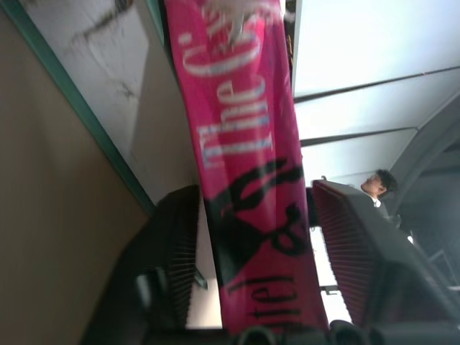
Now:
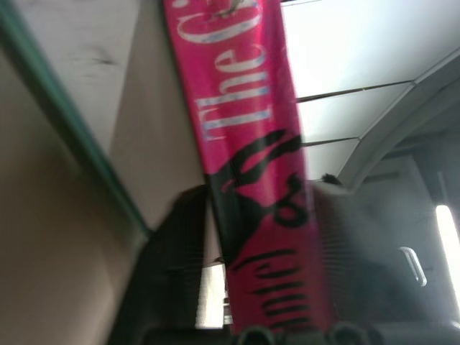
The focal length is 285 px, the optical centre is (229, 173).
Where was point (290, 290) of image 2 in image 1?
moved
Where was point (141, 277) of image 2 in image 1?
on the gripper
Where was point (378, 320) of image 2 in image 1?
on the gripper
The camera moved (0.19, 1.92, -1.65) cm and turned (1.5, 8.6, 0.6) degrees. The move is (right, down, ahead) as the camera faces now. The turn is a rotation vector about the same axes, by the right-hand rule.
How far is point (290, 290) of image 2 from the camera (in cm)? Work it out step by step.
Same point in image 1: it moved, so can't triangulate
Depth by eye ≈ 8.0 cm
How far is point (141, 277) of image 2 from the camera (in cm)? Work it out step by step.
Same point in image 1: it moves with the camera, so can't triangulate
Depth by eye ≈ 6.8 cm
